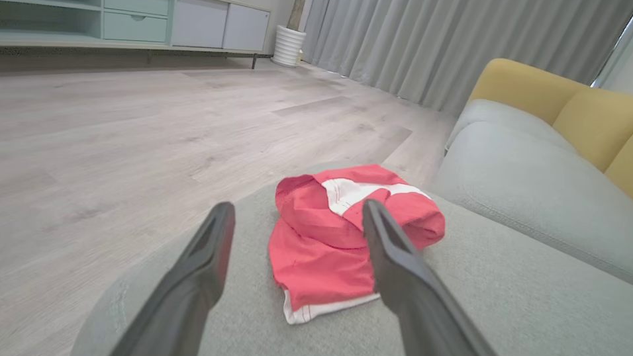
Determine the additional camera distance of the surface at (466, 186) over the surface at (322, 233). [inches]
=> The surface at (466, 186) sits 17.3 inches further back.
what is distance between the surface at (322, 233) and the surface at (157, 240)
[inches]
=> Best guess: 24.0 inches.
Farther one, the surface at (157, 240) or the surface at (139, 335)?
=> I think the surface at (157, 240).
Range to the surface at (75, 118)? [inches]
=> About 46.3 inches from the camera.
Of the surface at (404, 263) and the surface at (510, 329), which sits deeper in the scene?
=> Looks like the surface at (510, 329).
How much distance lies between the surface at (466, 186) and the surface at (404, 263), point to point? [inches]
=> About 28.9 inches, straight-line.
